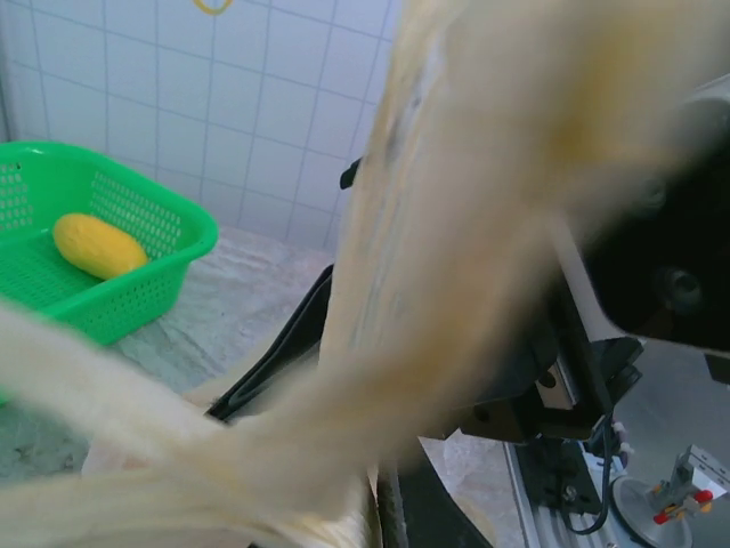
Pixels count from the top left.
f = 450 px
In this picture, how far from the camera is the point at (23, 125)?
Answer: About 65.8 cm.
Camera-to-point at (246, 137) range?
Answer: About 65.3 cm.
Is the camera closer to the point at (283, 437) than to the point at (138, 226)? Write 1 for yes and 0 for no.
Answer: 1
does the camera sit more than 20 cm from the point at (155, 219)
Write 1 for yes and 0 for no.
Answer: 1
